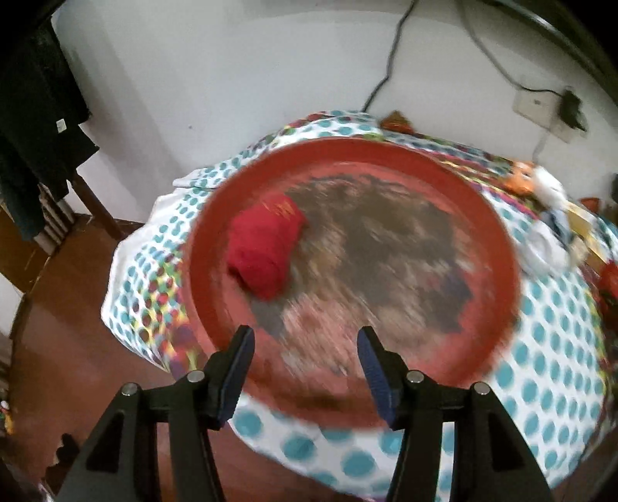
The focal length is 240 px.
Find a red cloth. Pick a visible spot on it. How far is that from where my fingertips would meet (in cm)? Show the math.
Where the fingertips would meet: pixel (304, 328), depth ≈ 13.1 cm
Red cloth: pixel (265, 232), depth ≈ 18.1 cm
Forward = object depth - fingertip depth = 18.1 - 13.1 = 5.0 cm
Right of the fingertips ≈ -3.1 cm
Down from the fingertips ≈ -6.1 cm
Total distance = √(forward² + right² + down²) = √(5.0² + (-3.1)² + (-6.1)²) = 8.5 cm
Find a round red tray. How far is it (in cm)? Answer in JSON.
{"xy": [215, 306], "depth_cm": 19.6}
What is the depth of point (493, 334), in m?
0.142
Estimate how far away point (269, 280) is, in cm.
17.7
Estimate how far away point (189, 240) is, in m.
0.200
